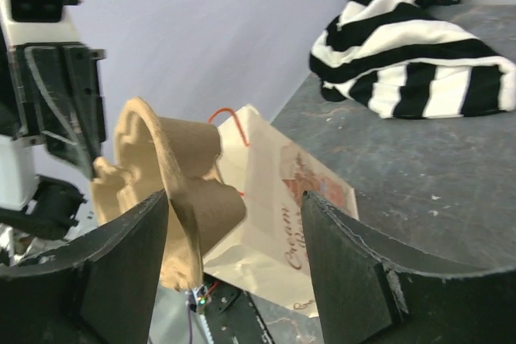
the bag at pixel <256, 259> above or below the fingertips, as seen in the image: below
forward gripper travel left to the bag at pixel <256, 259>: 6.6 cm
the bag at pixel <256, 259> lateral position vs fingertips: 2.3 cm to the right
